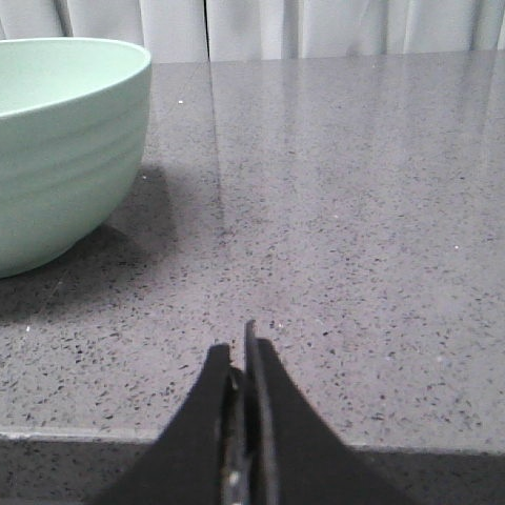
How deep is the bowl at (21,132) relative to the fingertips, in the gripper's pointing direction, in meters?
0.103 meters
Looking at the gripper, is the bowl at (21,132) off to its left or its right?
left
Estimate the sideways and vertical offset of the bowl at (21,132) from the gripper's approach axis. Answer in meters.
left: 0.085 meters, then up: 0.040 meters
